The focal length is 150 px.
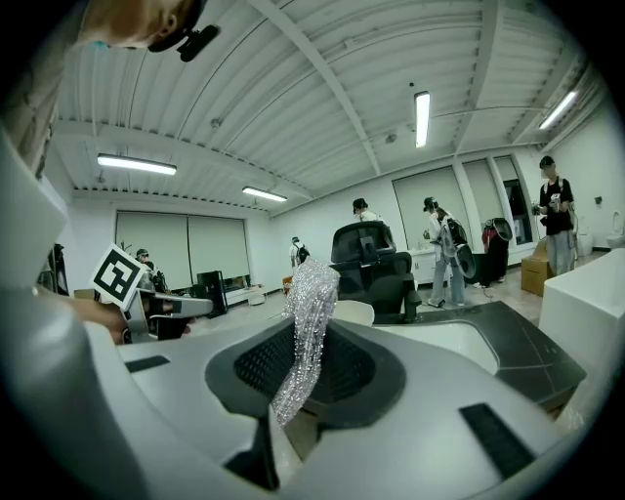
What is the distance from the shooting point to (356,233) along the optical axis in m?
0.728

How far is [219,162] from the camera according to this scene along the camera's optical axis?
6.422 ft

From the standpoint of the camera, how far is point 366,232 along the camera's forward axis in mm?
716

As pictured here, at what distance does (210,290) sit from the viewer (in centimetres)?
304.4

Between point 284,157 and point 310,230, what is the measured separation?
2354 mm

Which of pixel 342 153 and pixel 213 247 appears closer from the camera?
pixel 342 153

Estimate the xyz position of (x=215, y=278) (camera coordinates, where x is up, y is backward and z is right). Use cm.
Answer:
(-79.6, -317.8, -231.4)

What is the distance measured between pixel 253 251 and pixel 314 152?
132.31 inches

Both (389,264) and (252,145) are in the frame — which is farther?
(252,145)

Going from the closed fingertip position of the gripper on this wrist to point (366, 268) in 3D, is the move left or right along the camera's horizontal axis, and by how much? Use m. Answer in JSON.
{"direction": "right", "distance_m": 0.280}

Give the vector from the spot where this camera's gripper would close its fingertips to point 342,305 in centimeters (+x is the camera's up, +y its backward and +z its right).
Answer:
(-20.9, -51.2, 14.7)

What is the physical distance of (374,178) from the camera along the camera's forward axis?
11.143 feet

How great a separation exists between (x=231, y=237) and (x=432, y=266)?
17.121 ft

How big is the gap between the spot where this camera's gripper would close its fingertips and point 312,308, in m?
0.017

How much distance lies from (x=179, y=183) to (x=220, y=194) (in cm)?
106.4

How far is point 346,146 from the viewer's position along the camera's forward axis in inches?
92.59

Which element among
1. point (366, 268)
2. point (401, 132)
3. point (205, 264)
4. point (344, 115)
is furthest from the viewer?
point (205, 264)

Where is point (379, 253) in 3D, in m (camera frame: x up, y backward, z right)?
(-0.036, -0.685, 0.339)

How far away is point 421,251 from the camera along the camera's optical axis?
2.693m

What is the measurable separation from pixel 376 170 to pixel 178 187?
175.40 inches

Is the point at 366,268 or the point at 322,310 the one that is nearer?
the point at 322,310

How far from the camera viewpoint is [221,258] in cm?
379.0

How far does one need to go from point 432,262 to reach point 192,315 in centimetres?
364.1

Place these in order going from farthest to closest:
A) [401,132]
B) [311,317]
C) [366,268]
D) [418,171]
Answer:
1. [418,171]
2. [401,132]
3. [366,268]
4. [311,317]

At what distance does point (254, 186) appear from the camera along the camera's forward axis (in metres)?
3.280

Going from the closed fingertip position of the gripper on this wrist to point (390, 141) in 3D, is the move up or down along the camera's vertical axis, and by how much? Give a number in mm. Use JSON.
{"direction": "up", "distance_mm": 1635}

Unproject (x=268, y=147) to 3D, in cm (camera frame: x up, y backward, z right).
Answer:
(162.6, -212.6, -70.3)
